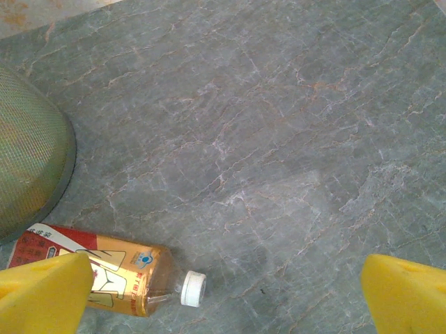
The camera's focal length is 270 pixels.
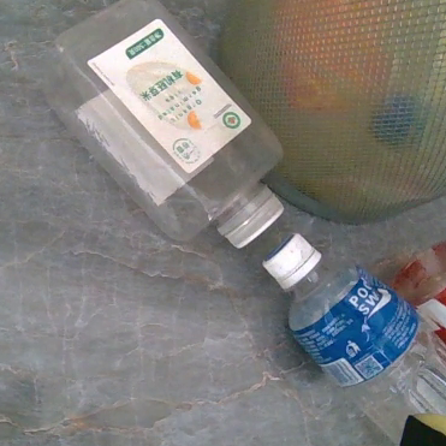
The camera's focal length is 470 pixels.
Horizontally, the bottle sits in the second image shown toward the right.
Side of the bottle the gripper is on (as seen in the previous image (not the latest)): right
